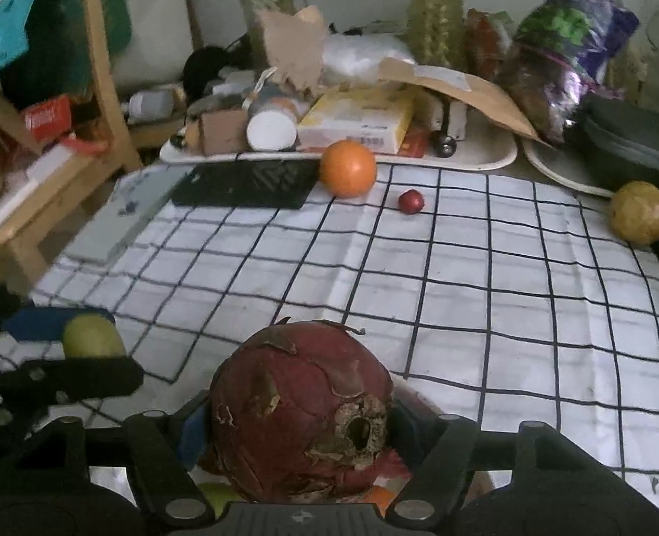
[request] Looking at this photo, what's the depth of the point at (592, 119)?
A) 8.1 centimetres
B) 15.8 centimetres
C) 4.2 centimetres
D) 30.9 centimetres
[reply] D
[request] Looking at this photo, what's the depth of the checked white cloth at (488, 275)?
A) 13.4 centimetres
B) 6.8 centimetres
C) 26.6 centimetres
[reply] C
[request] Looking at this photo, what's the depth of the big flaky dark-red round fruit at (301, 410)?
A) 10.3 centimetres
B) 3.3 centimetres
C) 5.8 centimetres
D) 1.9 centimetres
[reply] A
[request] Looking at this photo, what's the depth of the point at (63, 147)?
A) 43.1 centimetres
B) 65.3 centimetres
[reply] B
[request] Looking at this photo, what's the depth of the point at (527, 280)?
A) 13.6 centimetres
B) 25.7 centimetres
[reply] B
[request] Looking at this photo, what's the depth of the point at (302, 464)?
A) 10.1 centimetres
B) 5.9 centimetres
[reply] A
